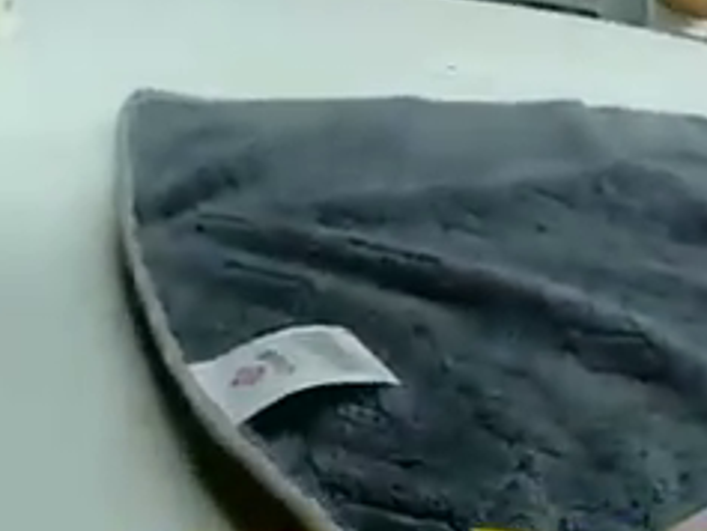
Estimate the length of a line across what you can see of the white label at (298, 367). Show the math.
Actual size ≈ 4.7 cm
Opposite edges: (206, 395), (367, 348)
Size in pixels = √((367 − 206)² + (395 − 348)²) = 168 px
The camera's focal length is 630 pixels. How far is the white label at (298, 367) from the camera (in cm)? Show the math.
Depth = focal length × actual size / size in pixels = 630 × 4.7 / 168 = 17.6 cm
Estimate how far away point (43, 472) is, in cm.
13.4
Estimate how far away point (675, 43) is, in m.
1.192
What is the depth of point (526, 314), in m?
0.207
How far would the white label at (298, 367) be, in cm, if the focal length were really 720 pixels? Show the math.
Depth = focal length × actual size / size in pixels = 720 × 4.7 / 168 = 20.1 cm
